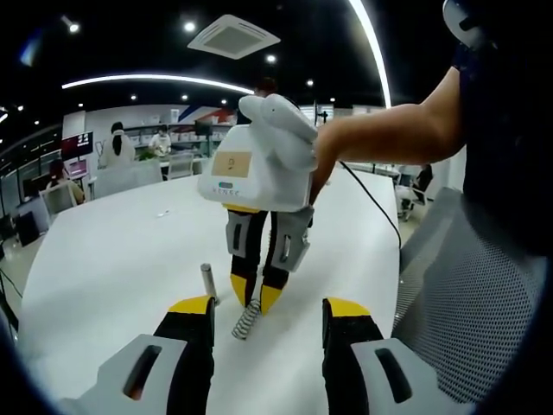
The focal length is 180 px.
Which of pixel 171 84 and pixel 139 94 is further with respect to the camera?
pixel 171 84

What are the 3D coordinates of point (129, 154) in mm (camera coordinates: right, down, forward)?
(-1705, -703, 1586)

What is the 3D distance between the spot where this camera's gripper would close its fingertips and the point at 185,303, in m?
0.06

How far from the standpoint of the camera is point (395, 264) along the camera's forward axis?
273 mm

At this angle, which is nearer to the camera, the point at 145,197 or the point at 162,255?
the point at 162,255

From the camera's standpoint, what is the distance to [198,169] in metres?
2.97

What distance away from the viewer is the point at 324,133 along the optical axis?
0.18m

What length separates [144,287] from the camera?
20.2 centimetres

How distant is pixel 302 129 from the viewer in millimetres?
91

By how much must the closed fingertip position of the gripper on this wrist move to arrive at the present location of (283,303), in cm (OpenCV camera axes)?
(1.0, 5.3, 9.2)

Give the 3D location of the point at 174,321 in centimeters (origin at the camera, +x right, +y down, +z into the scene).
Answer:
(-5.0, 5.5, 7.1)

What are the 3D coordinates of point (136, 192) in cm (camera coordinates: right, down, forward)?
(-71.2, -11.0, 75.2)

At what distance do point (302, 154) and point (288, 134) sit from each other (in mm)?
14

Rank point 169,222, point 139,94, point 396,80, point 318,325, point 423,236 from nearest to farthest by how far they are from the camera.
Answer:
point 318,325 → point 423,236 → point 169,222 → point 396,80 → point 139,94

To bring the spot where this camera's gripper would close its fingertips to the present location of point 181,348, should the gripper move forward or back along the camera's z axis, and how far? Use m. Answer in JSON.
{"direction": "back", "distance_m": 0.063}

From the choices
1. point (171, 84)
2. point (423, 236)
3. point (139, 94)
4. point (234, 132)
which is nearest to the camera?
point (234, 132)

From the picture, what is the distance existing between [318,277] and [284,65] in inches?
171.68

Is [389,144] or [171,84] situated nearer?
[389,144]

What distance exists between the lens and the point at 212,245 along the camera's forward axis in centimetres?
33.0

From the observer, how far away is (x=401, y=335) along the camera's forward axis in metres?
0.16

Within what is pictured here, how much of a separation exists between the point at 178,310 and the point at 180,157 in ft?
10.18

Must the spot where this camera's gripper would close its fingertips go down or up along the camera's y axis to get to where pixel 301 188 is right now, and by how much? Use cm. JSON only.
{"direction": "up", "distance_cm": 7.6}

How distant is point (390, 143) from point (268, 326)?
25.9 centimetres

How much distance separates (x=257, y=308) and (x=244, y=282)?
0.04 meters

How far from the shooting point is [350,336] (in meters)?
0.06

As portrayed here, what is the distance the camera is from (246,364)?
0.13m

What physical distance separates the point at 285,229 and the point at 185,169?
308.5cm
